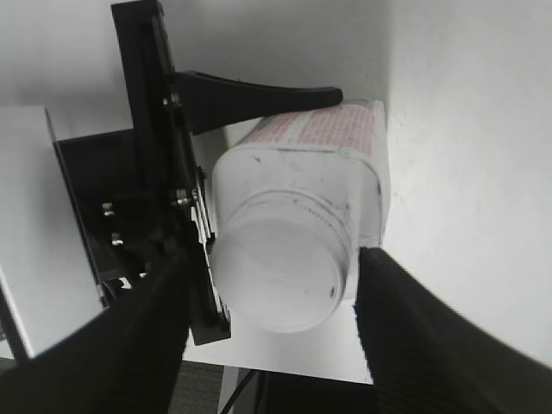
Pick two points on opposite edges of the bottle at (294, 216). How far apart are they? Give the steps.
Physical span ≈ 5.5 cm
Edge pixels: (216, 216), (386, 216)
Span in the image = 386 − 216 = 170 px
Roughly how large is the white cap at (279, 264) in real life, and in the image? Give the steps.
Physical span ≈ 3.9 cm
Edge pixels: (266, 329), (295, 192)
Span in the image = √((295 − 266)² + (329 − 192)²) = 140 px
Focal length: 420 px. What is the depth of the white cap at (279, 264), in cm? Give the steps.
Depth = focal length × physical span ÷ span in the image = 420 × 3.9 ÷ 140 = 11.7 cm
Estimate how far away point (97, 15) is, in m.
0.224
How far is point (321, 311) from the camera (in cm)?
11.2
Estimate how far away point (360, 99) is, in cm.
21.1
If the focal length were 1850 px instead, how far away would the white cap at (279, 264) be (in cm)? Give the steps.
Depth = focal length × physical span ÷ span in the image = 1850 × 3.9 ÷ 140 = 51.5 cm
